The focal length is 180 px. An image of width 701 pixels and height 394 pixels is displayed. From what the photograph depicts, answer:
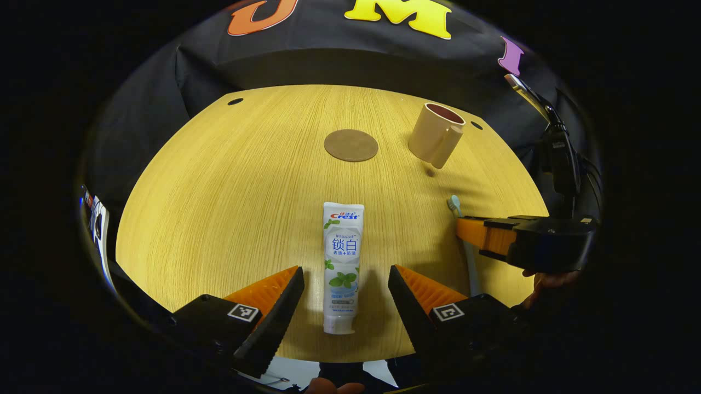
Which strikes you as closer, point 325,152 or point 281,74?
point 325,152

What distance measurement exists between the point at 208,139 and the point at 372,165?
346 mm

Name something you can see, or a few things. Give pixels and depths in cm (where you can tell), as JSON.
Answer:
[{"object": "cup", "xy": [436, 133], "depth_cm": 23.7}, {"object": "round brown coaster", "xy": [351, 145], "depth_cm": 28.1}, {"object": "toothbrush", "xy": [454, 205], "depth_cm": 23.0}, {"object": "white toothpaste tube", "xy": [342, 257]}, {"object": "wooden table", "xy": [219, 219], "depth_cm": 17.6}]

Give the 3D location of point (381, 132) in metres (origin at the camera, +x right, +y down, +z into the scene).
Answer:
(0.063, -0.150, 0.321)

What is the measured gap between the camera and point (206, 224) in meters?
0.17

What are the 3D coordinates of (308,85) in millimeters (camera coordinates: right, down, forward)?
(-147, -450, 472)

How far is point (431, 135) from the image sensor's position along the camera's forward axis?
248 millimetres

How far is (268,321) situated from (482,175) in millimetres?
443

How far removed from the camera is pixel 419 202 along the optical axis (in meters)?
0.23

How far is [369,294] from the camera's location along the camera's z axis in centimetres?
16.0

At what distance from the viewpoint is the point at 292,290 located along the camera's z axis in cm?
10.8

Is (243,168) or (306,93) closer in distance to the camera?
(243,168)

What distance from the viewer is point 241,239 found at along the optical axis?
168 millimetres

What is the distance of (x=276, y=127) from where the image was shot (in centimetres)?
29.1

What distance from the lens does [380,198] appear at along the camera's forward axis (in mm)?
227

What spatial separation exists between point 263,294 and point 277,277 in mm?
27

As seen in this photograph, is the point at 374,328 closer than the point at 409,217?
Yes

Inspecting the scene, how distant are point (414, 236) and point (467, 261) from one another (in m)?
0.10
